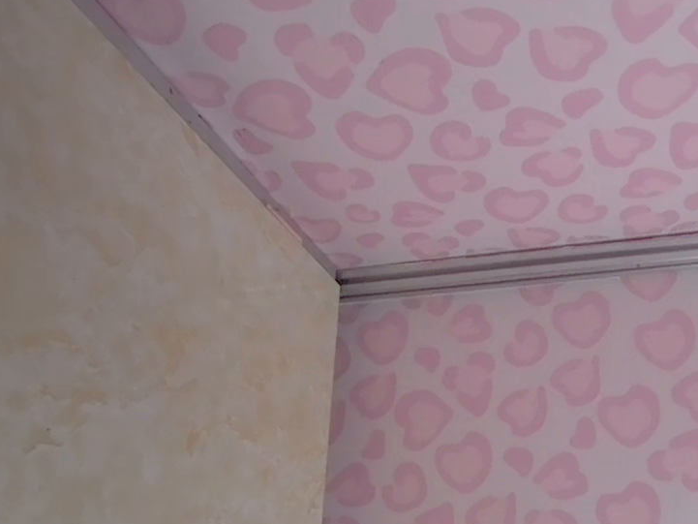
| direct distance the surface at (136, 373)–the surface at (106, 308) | 49 millimetres |
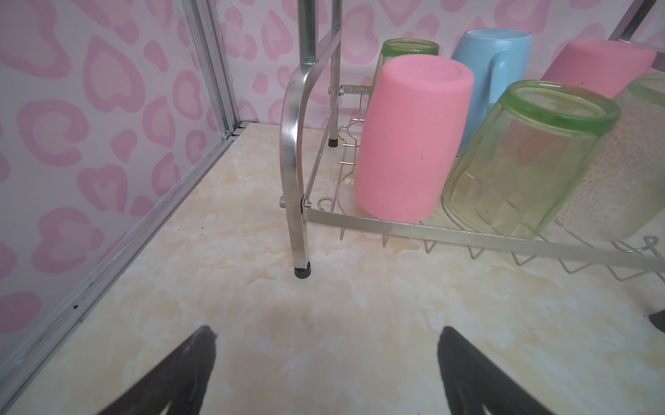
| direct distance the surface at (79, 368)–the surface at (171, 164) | 270 millimetres |
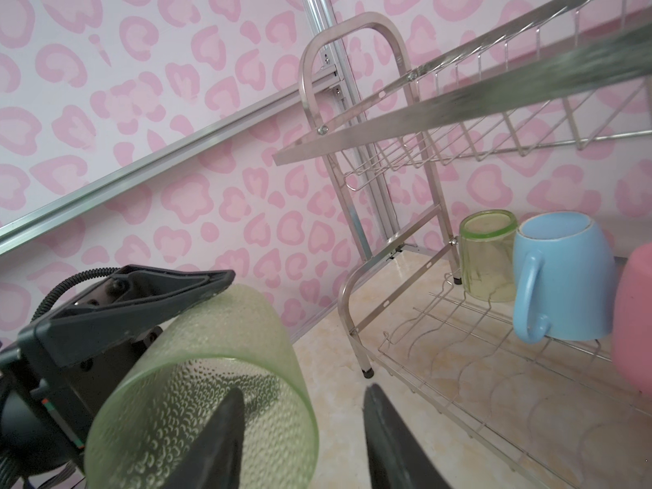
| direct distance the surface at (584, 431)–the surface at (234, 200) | 548 millimetres |
